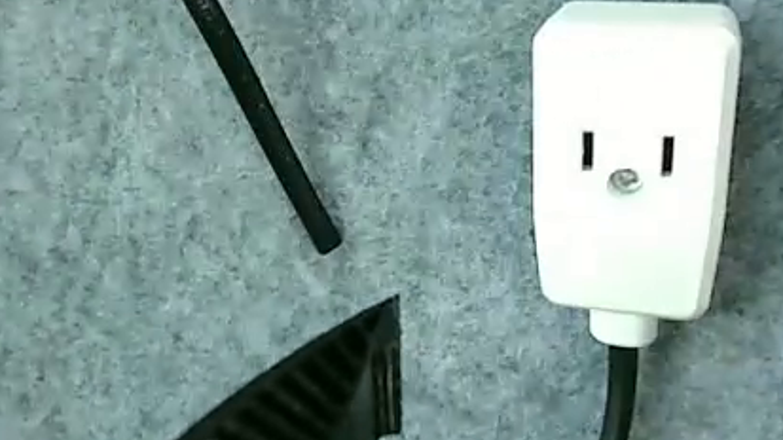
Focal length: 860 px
object length the white outlet socket at 634,160 - 5.5 cm.
lens-to-white outlet socket at 634,160 distance - 12.6 cm.
the white outlet socket at 634,160 grip opening - 2.8 cm.
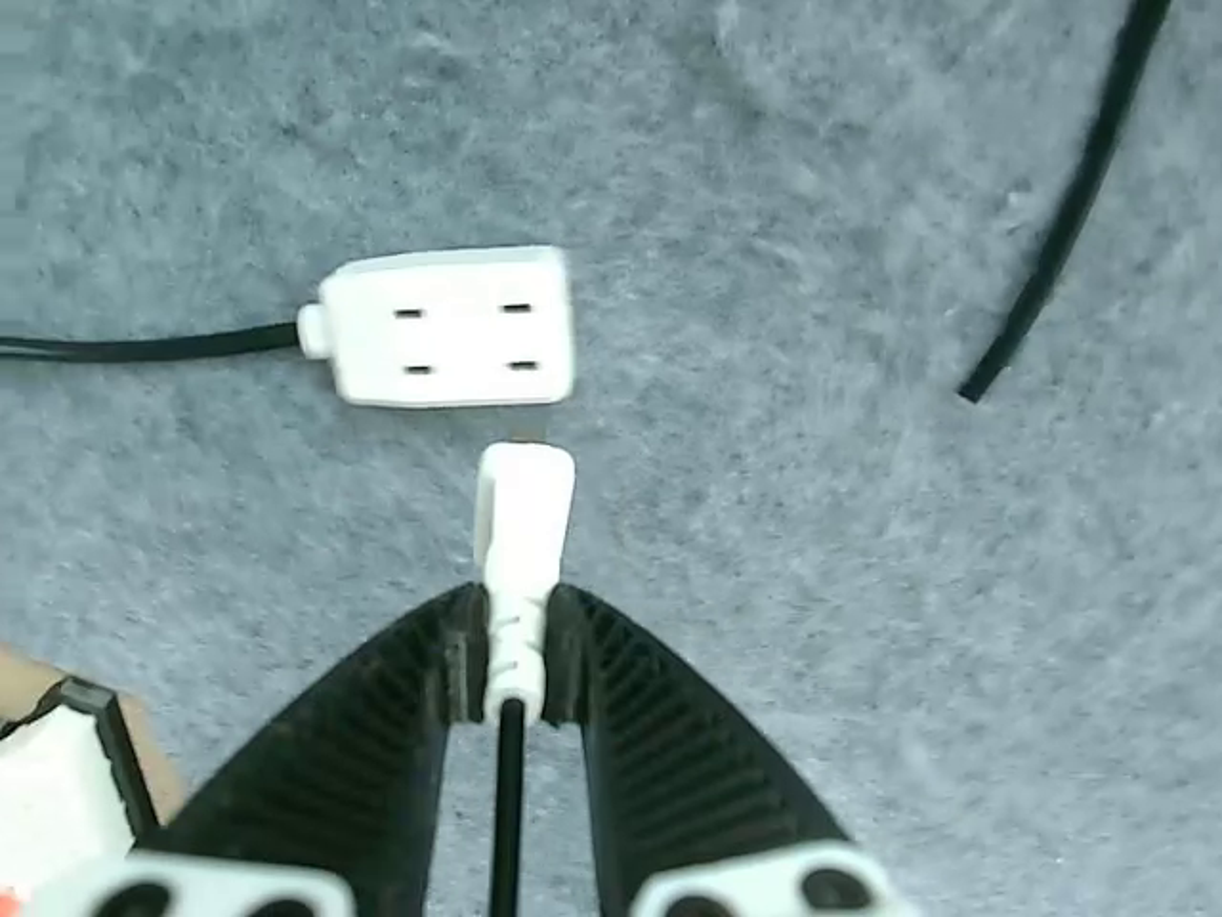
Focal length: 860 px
object length the outlet socket at 445,327 - 6.3 cm.
lens-to-outlet socket at 445,327 distance - 19.1 cm.
the outlet socket at 445,327 grip opening - 3.5 cm.
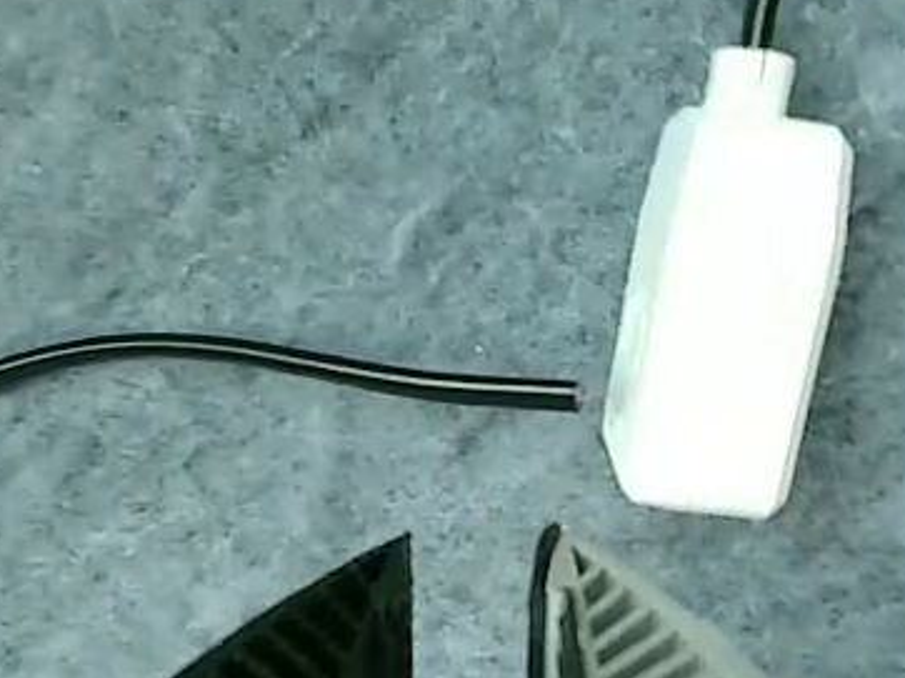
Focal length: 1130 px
object length the socket at 726,318 - 5.5 cm.
lens-to-socket at 726,318 distance - 13.4 cm.
the socket at 726,318 grip opening - 2.5 cm.
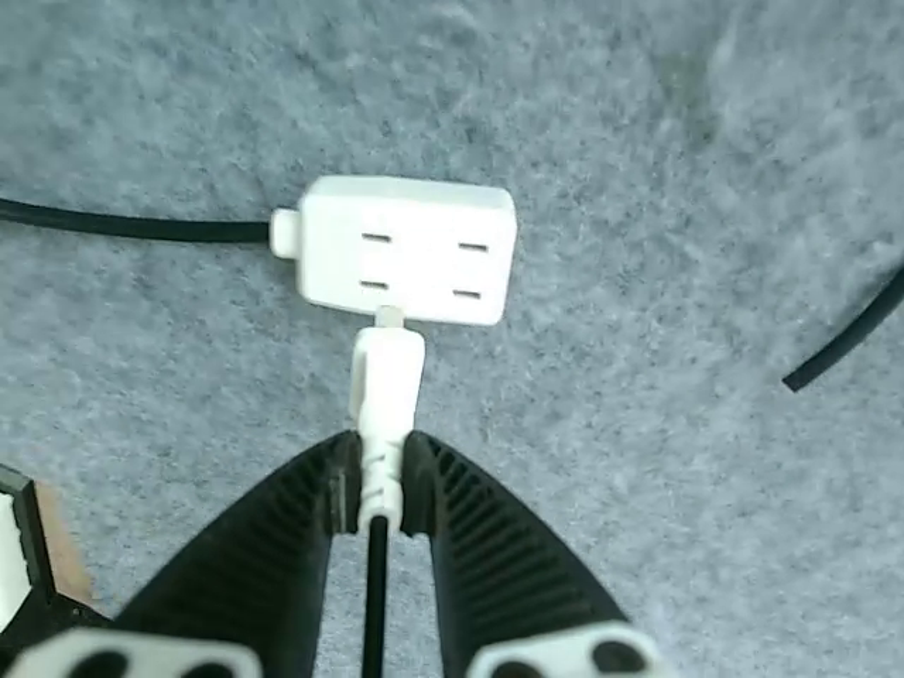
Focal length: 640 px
lens-to-white outlet socket at 403,260 distance - 16.2 cm.
